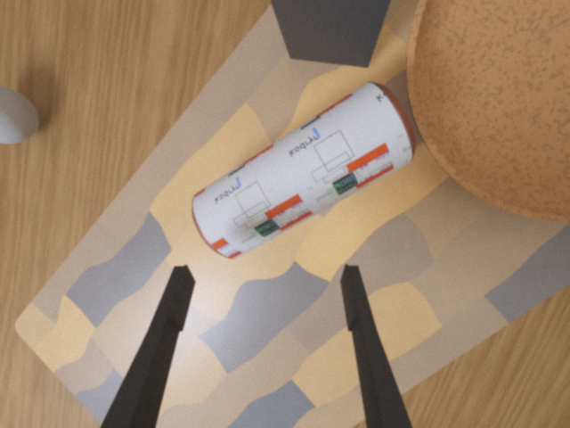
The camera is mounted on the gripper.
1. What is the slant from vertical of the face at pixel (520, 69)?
Approx. 90°.
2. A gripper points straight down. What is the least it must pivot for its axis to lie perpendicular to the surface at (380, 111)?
Approx. 11°.
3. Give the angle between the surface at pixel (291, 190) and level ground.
Approx. 13°.
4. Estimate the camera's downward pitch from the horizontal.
Approx. 77°.
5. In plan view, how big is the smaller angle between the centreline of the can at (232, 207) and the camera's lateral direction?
Approx. 31°.
